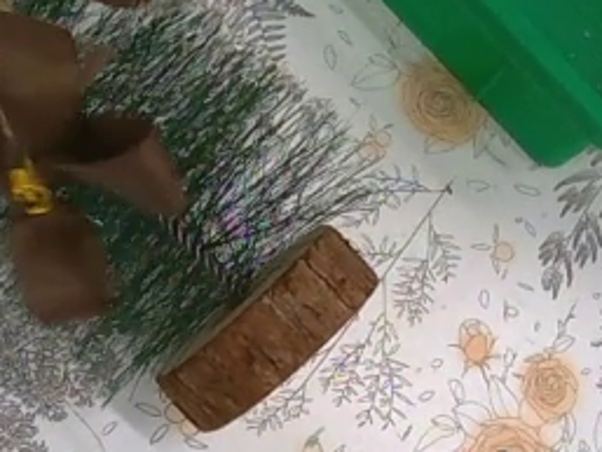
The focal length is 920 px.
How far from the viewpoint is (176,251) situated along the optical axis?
383 millimetres

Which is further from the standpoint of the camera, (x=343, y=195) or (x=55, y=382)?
(x=343, y=195)

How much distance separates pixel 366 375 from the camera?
38.9 centimetres

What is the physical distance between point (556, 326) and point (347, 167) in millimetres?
119

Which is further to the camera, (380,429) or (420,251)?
(420,251)

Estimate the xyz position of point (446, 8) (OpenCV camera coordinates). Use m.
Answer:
(0.063, -0.095, 0.427)

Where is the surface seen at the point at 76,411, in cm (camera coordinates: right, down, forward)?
(-8.9, 7.3, 35.0)

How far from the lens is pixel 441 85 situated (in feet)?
1.489

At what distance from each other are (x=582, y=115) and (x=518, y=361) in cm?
10.8

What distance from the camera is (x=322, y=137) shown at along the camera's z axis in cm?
42.6

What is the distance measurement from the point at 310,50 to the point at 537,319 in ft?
0.531

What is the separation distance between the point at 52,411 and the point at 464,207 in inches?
8.19

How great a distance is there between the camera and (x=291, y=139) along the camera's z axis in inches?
16.58

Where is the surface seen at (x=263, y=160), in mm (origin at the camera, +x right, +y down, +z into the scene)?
(-17, -28, 413)

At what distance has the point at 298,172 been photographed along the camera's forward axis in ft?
1.365

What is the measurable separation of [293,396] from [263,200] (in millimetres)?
88

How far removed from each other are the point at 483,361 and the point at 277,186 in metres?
0.119

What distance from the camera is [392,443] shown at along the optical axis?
15.01 inches

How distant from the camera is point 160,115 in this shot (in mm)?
407

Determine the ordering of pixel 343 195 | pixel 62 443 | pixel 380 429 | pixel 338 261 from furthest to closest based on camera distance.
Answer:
pixel 343 195 → pixel 380 429 → pixel 62 443 → pixel 338 261

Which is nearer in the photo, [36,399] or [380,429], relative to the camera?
[36,399]

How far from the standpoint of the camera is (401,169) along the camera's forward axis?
1.414 feet

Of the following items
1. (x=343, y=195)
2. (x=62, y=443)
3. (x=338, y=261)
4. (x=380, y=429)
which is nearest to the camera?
(x=338, y=261)
